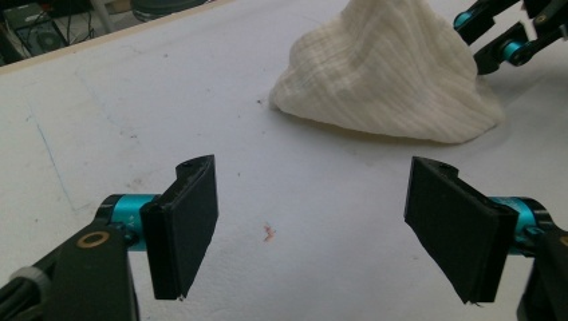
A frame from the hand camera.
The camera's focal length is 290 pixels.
I need to know which of the point at x=552, y=72 and the point at x=298, y=170 is farther from the camera.

the point at x=552, y=72

Say the depth of the point at x=200, y=82.

304 millimetres

Let me know the depth of the point at x=405, y=256.

169 millimetres

What's the distance between the point at x=298, y=170 and the point at x=46, y=159?

204 millimetres

How far is the point at x=200, y=82 to the point at x=245, y=175?

142 millimetres

How far back from the lens is the point at x=46, y=159?

234 millimetres

So how far away from us is the point at x=517, y=104 in this picture?

259 millimetres

Guess how far the point at x=245, y=175 is from the lens.

215 millimetres

